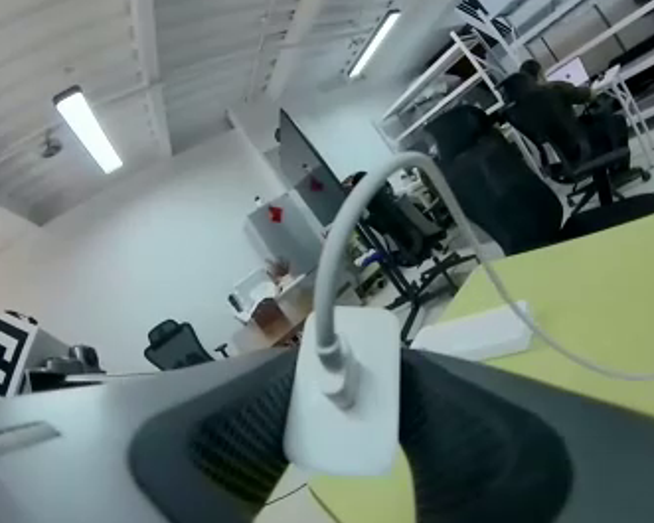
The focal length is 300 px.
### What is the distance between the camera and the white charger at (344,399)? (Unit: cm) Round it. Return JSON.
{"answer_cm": 9}

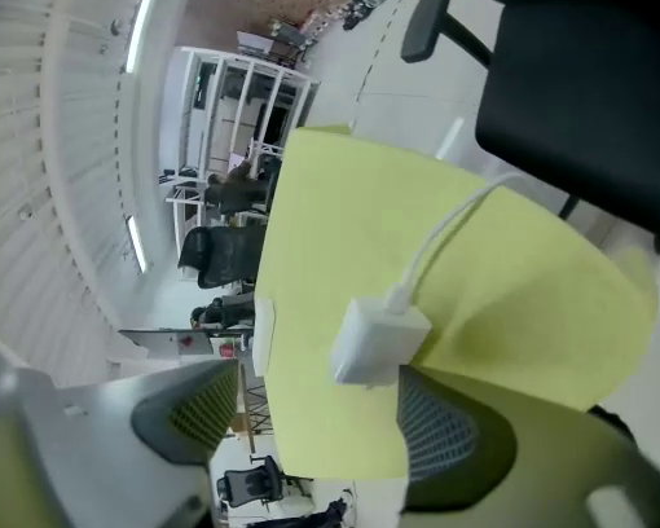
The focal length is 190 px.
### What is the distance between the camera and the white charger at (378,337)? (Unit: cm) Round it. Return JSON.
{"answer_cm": 10}

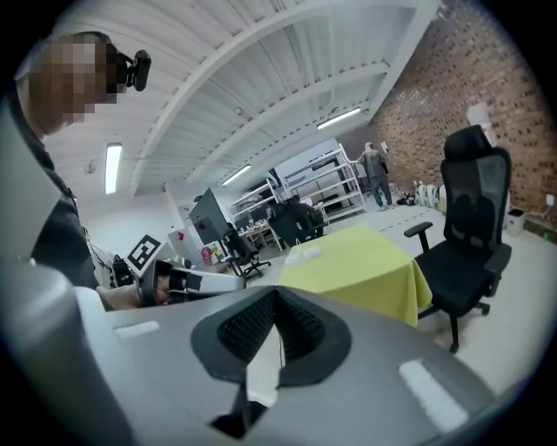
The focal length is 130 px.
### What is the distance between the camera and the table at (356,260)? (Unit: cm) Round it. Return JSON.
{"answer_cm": 53}

